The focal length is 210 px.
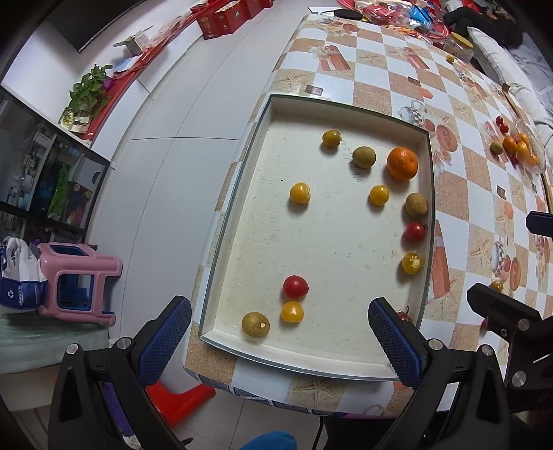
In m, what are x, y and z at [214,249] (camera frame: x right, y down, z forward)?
(-0.067, 0.013, 0.216)

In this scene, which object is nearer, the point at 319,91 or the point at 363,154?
the point at 363,154

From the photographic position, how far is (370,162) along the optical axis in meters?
0.213

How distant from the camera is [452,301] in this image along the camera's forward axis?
0.625ft

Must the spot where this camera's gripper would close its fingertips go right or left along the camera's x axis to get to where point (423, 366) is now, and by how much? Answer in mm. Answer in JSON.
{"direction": "right", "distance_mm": 52}

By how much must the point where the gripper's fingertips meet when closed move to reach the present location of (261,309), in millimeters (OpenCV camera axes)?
(-17, 42, 84)

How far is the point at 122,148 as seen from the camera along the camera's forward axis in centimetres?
104.6

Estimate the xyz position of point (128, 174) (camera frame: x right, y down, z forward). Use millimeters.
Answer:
(-898, -369, 1007)

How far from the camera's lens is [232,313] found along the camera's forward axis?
0.715 ft

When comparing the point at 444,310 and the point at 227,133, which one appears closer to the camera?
the point at 444,310

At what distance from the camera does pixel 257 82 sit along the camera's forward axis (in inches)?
39.72

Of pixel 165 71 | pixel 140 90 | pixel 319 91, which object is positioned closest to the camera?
pixel 319 91

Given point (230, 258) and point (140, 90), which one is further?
point (140, 90)

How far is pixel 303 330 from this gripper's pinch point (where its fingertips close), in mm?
102

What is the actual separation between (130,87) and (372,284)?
1.597 meters

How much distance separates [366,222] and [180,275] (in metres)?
0.846

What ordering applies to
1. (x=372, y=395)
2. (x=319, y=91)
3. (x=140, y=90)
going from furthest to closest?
(x=140, y=90) > (x=319, y=91) > (x=372, y=395)

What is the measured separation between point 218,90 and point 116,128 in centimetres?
69.7

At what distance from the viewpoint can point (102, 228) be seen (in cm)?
96.6

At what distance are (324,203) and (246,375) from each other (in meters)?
0.213

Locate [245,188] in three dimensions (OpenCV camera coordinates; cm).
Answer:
(-3.7, -5.3, 23.1)

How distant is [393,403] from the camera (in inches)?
6.82

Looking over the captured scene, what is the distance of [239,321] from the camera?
21.5cm

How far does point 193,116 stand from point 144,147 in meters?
0.355

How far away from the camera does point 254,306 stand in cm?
21.6

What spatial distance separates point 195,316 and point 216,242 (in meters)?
0.087

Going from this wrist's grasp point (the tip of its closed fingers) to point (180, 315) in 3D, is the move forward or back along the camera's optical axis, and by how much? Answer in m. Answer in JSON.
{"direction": "back", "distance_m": 0.041}
